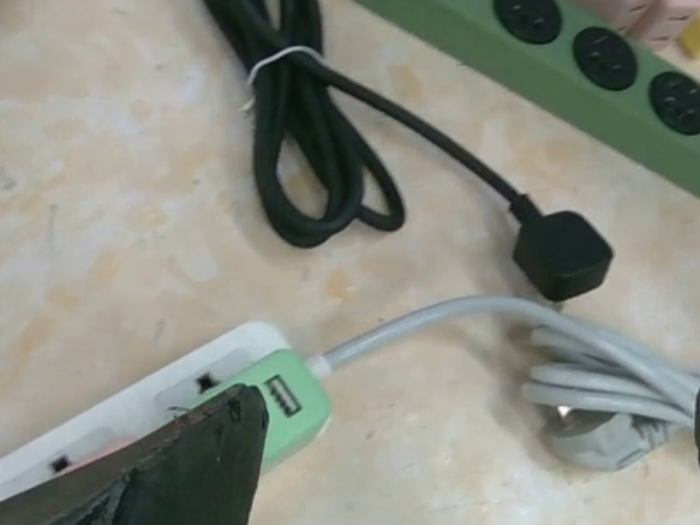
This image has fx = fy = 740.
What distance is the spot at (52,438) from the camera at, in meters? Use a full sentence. Looking through the camera, the spot at (52,438) is about 0.245 m away.
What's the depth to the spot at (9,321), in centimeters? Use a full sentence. The camera sees the spot at (9,321) at a depth of 28.6 cm.
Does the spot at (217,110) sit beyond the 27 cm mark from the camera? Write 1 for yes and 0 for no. 1
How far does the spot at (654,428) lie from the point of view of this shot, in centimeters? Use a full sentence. The distance between the lens and the spot at (654,428) is 29.7 cm.
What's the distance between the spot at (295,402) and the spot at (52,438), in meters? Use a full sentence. The segment joining the spot at (295,402) and the spot at (52,438) has a length of 0.082 m.
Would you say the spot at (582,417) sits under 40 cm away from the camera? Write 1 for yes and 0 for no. 1
